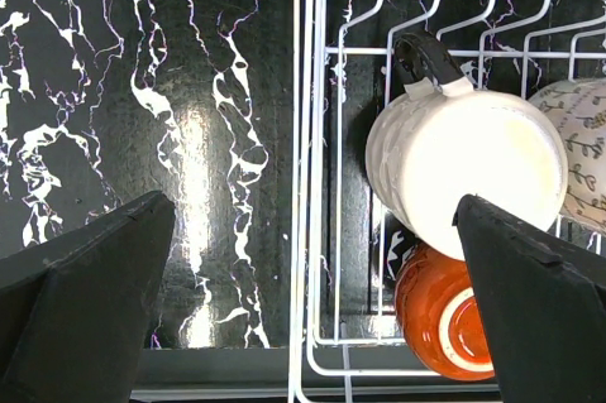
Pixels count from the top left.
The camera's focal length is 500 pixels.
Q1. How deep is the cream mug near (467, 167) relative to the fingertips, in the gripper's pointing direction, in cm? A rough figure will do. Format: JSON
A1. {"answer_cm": 6}

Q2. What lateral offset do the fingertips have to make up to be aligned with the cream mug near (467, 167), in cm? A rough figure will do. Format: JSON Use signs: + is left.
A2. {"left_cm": -7}

